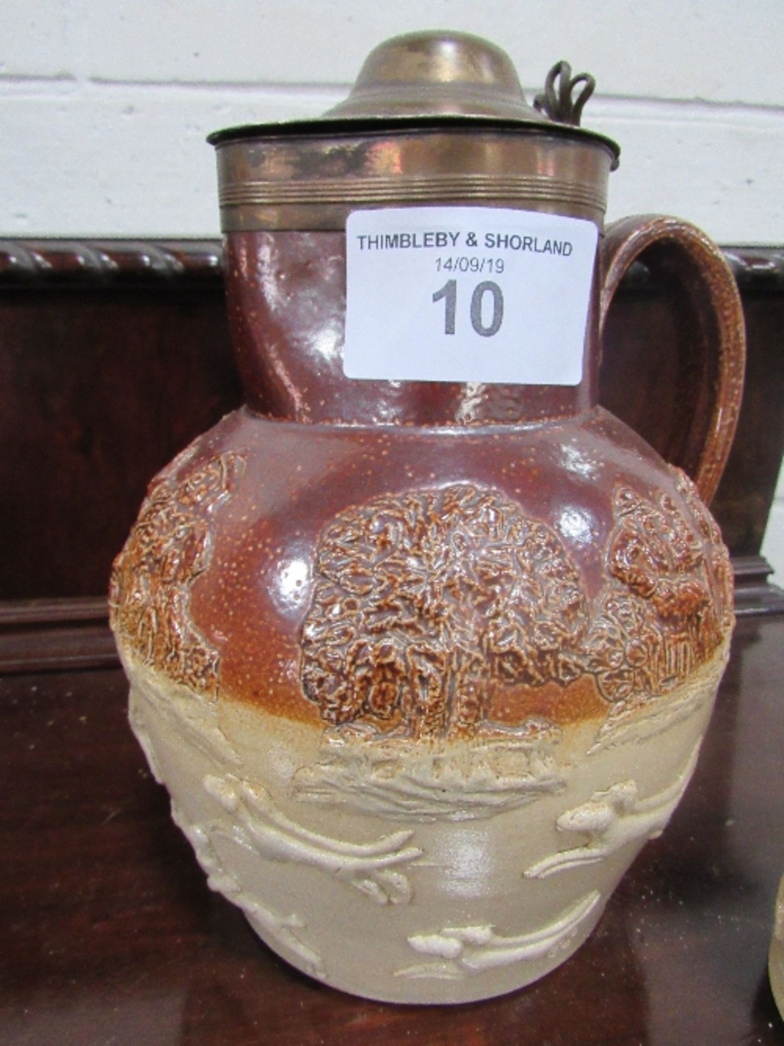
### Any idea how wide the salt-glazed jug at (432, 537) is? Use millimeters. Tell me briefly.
The salt-glazed jug at (432, 537) measures 149 mm across.

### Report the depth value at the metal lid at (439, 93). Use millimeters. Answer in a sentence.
From the viewpoint of this photo, the metal lid at (439, 93) is 345 mm away.

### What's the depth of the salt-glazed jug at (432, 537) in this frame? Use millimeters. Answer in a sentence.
Seen from the camera, the salt-glazed jug at (432, 537) lies at a depth of 329 mm.

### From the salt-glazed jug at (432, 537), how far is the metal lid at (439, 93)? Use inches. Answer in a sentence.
The vector from the salt-glazed jug at (432, 537) to the metal lid at (439, 93) has a length of 4.5 in.

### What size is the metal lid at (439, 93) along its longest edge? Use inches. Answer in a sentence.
Lengthwise, the metal lid at (439, 93) comes in at around 4.0 in.

